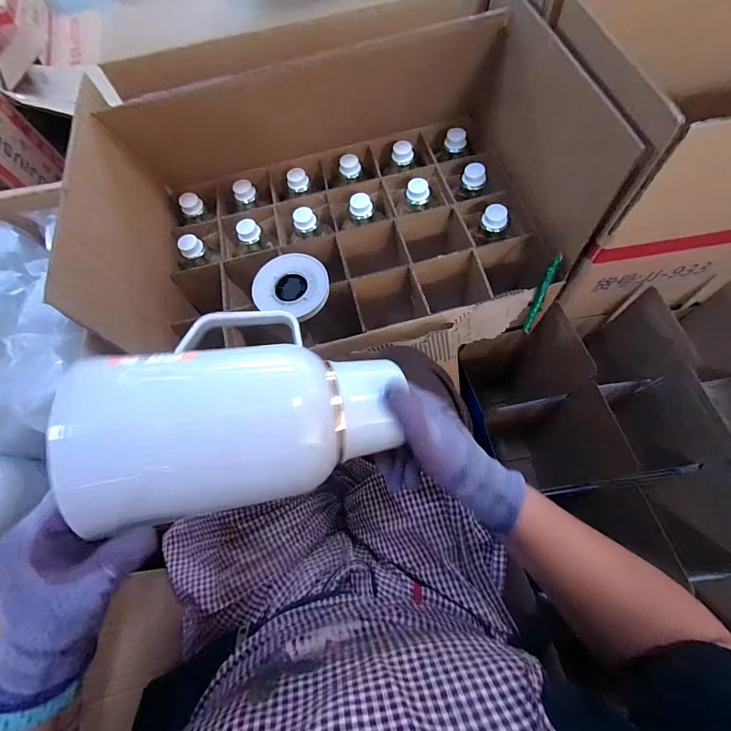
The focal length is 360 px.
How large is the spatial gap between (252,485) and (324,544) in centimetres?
25.6

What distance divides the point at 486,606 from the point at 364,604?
5.16 inches

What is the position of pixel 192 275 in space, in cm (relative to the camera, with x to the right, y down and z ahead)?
(-33.1, -17.2, 69.5)

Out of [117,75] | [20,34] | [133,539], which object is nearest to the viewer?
[133,539]

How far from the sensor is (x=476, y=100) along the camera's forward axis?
674mm

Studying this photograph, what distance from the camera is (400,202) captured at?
747mm

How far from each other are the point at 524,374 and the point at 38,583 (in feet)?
2.549

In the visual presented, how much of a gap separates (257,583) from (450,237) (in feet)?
2.286

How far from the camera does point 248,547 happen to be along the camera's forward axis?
0.428 metres

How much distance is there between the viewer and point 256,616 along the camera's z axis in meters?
0.410

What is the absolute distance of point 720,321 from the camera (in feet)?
1.977

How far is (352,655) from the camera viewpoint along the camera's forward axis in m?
0.258

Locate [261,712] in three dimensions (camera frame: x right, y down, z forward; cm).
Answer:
(-6.4, 21.4, 22.5)

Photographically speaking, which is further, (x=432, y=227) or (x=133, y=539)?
(x=432, y=227)

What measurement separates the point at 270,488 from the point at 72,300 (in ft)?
1.190

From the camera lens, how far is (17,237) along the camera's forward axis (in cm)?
58.9

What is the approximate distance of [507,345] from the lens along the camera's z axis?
0.734m

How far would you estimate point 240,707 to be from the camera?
0.761ft

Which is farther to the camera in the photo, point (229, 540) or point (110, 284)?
point (110, 284)

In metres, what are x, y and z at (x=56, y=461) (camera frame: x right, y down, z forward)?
(-0.178, 0.055, 0.210)

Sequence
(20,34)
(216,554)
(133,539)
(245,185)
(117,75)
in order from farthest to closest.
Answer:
1. (20,34)
2. (245,185)
3. (117,75)
4. (216,554)
5. (133,539)

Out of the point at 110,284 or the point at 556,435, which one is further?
the point at 556,435

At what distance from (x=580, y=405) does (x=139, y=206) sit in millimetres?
810
